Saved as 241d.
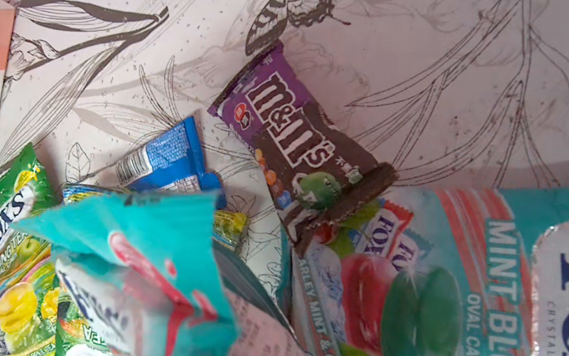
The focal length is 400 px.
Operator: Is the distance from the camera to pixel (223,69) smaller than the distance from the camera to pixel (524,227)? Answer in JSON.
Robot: {"answer": false}
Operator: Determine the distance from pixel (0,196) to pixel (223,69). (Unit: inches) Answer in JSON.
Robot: {"answer_in": 9.2}
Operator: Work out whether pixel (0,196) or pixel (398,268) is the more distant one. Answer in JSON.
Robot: {"answer": "pixel (0,196)"}
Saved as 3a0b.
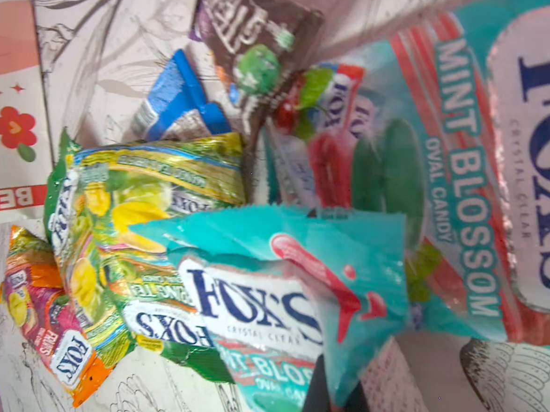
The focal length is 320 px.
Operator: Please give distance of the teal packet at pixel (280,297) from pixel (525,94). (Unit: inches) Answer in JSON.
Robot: {"answer_in": 3.8}
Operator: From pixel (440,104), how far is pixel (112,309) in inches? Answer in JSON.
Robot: {"answer_in": 11.4}
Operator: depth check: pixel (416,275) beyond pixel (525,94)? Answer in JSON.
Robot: {"answer": true}
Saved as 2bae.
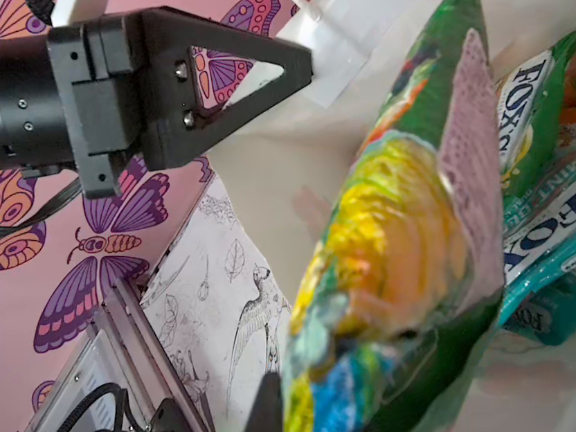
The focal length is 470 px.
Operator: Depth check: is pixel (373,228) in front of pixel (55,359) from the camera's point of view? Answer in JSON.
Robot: {"answer": true}
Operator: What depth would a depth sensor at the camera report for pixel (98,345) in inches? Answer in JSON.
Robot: {"answer_in": 28.9}
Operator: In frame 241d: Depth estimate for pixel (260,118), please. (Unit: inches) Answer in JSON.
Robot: {"answer_in": 9.2}
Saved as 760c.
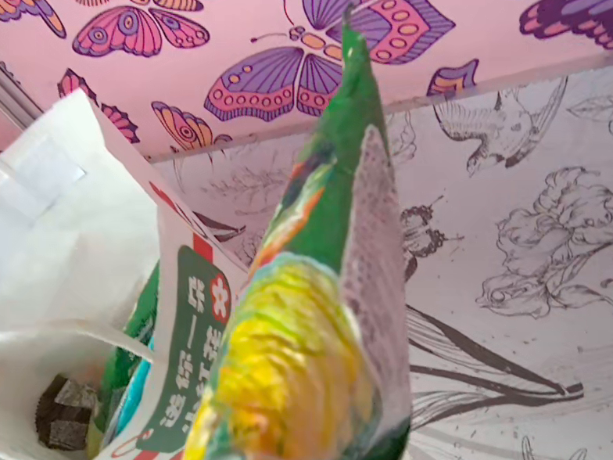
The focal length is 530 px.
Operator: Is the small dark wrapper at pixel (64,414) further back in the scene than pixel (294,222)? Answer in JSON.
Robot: {"answer": true}
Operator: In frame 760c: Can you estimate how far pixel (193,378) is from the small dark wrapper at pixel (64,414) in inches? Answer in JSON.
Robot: {"answer_in": 8.1}
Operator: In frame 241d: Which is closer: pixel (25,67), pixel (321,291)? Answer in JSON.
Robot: {"answer": "pixel (321,291)"}
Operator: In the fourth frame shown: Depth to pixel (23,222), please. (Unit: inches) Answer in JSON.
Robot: {"answer_in": 12.4}
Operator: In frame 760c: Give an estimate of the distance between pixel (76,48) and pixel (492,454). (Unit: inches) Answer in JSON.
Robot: {"answer_in": 25.2}
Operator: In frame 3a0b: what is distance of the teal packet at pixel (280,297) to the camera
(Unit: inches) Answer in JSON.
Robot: {"answer_in": 3.5}
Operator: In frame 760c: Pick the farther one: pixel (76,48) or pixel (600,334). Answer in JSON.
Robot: {"answer": "pixel (76,48)"}
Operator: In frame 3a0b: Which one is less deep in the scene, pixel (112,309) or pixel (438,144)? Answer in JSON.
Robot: {"answer": "pixel (438,144)"}
